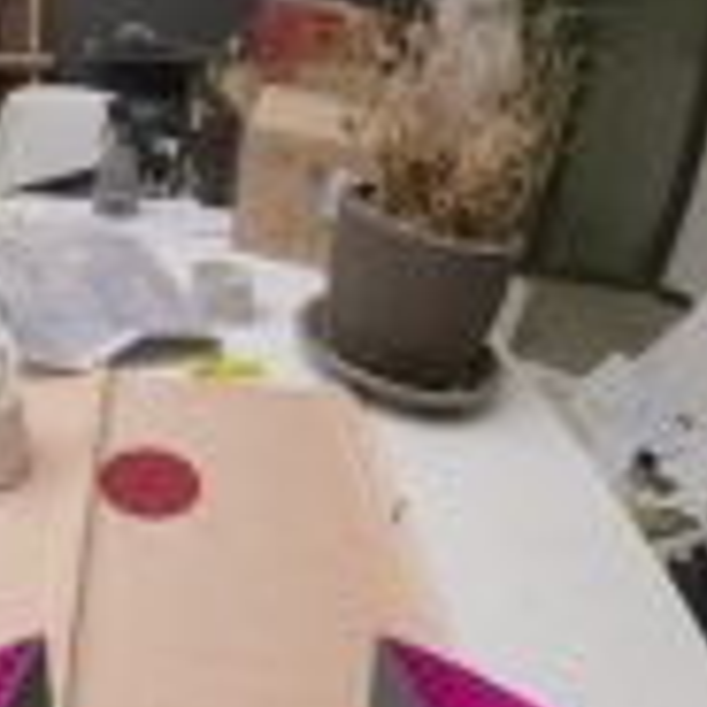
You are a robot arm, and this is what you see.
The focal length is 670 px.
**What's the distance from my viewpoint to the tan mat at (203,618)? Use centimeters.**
roughly 45.9 centimeters

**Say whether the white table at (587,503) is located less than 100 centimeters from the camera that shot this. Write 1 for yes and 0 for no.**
1

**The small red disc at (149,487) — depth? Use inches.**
roughly 22.0 inches

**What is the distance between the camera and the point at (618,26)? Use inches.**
roughly 121.0 inches

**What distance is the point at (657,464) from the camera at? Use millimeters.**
roughly 1248 millimeters

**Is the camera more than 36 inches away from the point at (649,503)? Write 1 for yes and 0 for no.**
1

